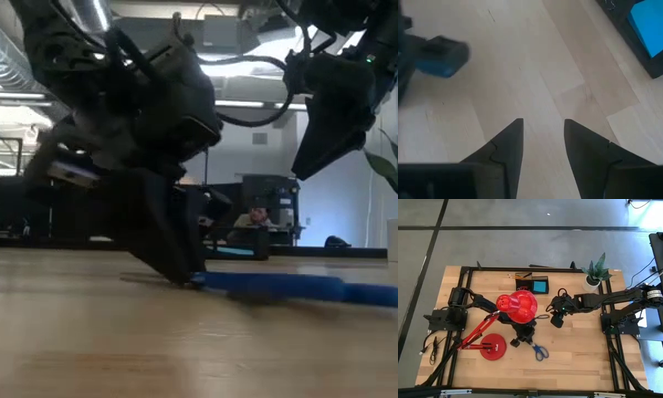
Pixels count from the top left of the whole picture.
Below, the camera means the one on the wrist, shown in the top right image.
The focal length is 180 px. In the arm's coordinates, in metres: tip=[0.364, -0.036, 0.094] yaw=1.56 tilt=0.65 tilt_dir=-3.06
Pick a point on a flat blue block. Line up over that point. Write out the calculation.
Flat blue block: pixel (662, 25)
Spot straight below the gripper: (544, 140)
Gap right in the image ≈ 0.150 m
Gap up in the image ≈ 0.140 m
Image right, in the arm's axes = (cos(yaw), sin(yaw)) = (cos(1.56), sin(1.56)) = (0.011, 1.000)
Image up, in the arm's axes = (-sin(yaw), cos(yaw)) = (-1.000, 0.011)
Move = gap right × image right + gap up × image up = 0.150 × (0.011, 1.000) + 0.140 × (-1.000, 0.011) = (-0.138, 0.152) m
New position = tip + move = (0.364, -0.036) + (-0.138, 0.152) = (0.226, 0.116) m
Distance to move = √((-0.138)² + 0.152²) = 0.205 m
Lined up already (within 0.02 m)? 0.205 ≥ 0.02, so no
